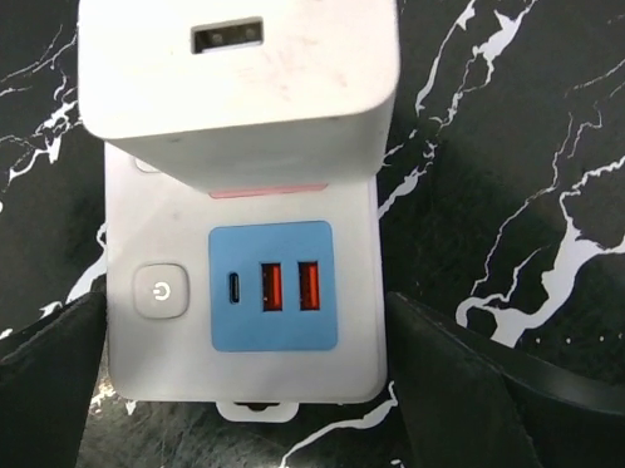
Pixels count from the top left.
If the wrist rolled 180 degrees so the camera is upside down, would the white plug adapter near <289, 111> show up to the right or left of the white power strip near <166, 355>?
left
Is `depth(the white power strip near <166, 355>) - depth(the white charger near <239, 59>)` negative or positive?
positive
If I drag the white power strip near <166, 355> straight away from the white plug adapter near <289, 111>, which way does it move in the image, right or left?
left
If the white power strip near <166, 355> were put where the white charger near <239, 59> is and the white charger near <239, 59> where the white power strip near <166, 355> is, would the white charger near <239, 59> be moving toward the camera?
no
